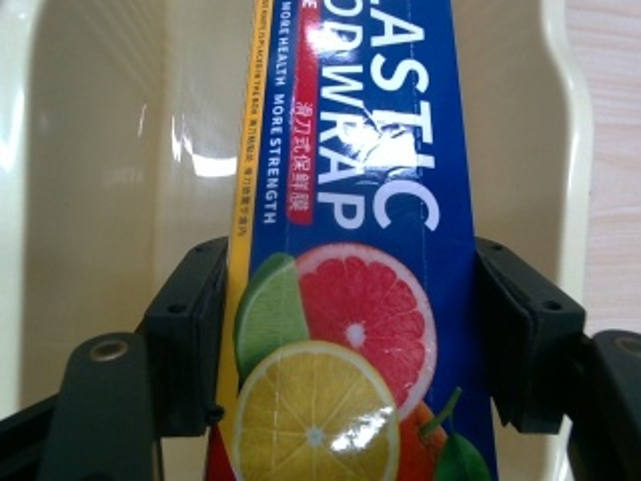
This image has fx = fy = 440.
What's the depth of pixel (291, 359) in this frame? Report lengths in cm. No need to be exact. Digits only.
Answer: 8
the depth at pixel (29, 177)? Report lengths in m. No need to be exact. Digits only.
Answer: 0.11
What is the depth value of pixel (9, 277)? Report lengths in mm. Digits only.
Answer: 107
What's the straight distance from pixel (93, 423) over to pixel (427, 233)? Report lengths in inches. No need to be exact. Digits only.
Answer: 3
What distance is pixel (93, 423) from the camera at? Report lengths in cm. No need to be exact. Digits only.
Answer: 5
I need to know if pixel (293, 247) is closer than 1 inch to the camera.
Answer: No.
